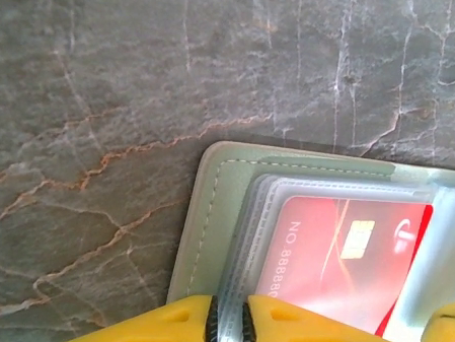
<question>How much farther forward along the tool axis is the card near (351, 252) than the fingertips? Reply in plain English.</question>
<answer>For the fingertips to be even with the card near (351, 252), the arm must advance 0.015 metres.</answer>
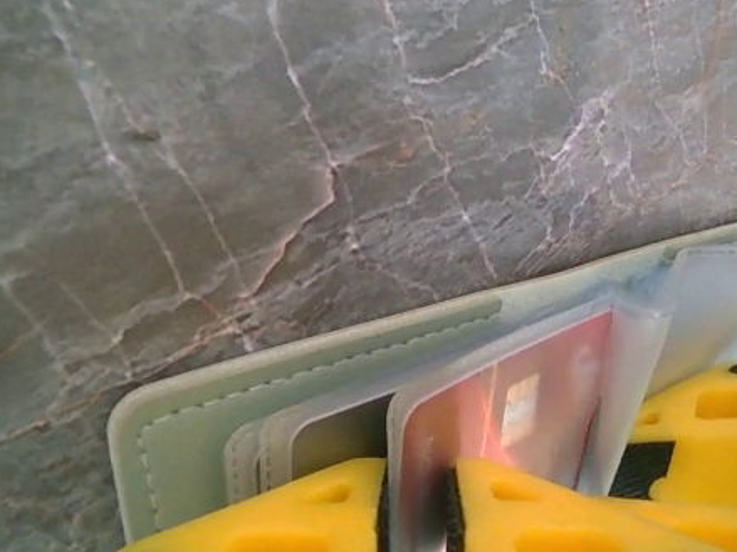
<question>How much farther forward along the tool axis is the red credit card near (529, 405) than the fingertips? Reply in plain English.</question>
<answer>For the fingertips to be even with the red credit card near (529, 405), the arm must advance 0.013 metres.</answer>
